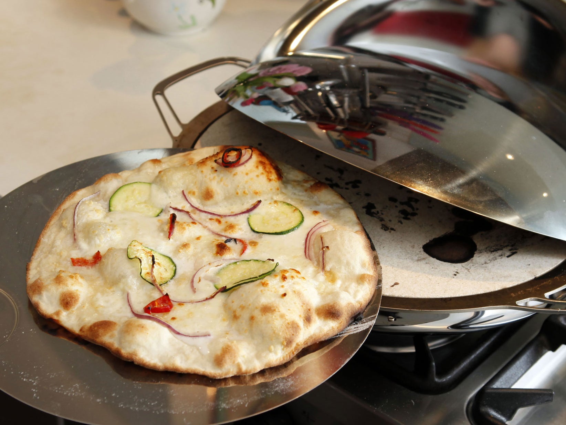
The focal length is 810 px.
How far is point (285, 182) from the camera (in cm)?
69.9
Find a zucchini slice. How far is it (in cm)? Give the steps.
Position in the image: (243, 272)
Edge pixels: (214, 284), (278, 263)
Size in pixels = √((278 − 214)² + (284 − 263)²) = 67 px
Actual size ≈ 5.0 cm
Distance from the camera = focal length × actual size / size in pixels = 810 × 5.0 / 67 = 60.4 cm
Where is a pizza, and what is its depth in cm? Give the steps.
Position in the image: (202, 262)
Edge pixels: (27, 268), (375, 259)
Size in pixels = √((375 − 27)² + (268 − 259)²) = 348 px
Actual size ≈ 26.4 cm
Distance from the camera = focal length × actual size / size in pixels = 810 × 26.4 / 348 = 61.4 cm
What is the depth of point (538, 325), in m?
0.70
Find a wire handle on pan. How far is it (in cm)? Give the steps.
Position in the image: (181, 77)
Edge pixels: (159, 111), (235, 57)
Size in pixels = √((235 − 159)² + (111 − 57)²) = 93 px
Actual size ≈ 9.4 cm
Distance from the camera = focal length × actual size / size in pixels = 810 × 9.4 / 93 = 81.9 cm
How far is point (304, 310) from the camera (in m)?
0.57
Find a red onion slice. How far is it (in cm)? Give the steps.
Position in the image: (162, 322)
Edge pixels: (128, 305), (209, 336)
Size in pixels = √((209 − 128)² + (336 − 305)²) = 87 px
Actual size ≈ 6.0 cm
Distance from the camera = focal length × actual size / size in pixels = 810 × 6.0 / 87 = 55.9 cm
